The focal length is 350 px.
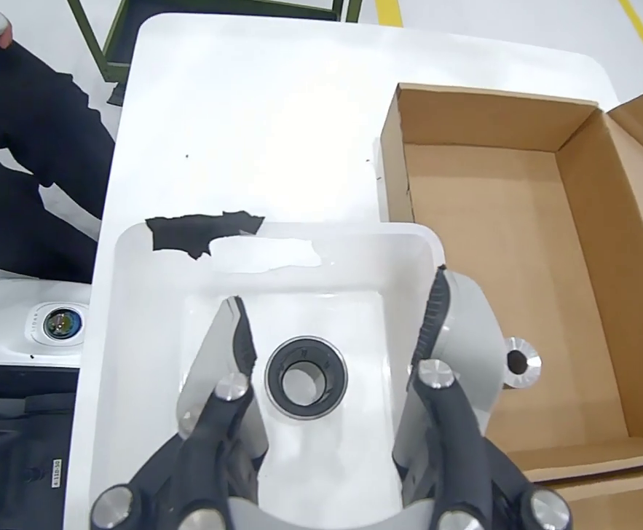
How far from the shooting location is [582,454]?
22.6 cm

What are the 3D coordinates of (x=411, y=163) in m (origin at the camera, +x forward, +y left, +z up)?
(0.357, -0.090, 0.104)

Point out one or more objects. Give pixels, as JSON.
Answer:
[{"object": "black bearing ring", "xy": [306, 378]}]

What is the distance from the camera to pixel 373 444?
0.259 m

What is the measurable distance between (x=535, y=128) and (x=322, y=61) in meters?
0.242

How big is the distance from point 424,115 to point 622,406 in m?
0.326

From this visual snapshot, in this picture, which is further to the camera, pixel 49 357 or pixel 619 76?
pixel 619 76

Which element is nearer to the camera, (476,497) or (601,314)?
(476,497)

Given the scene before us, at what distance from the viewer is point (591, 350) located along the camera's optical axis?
29.3 cm

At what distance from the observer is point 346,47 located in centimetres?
41.5

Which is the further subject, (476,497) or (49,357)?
(49,357)

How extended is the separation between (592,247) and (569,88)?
23.3cm

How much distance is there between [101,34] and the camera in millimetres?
1178

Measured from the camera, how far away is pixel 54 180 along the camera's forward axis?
58.2 cm

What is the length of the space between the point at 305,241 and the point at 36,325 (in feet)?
1.558

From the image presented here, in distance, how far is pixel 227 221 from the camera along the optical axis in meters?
0.211

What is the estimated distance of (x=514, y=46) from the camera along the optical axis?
437 mm

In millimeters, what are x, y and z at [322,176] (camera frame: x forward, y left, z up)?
(349, 1, 87)
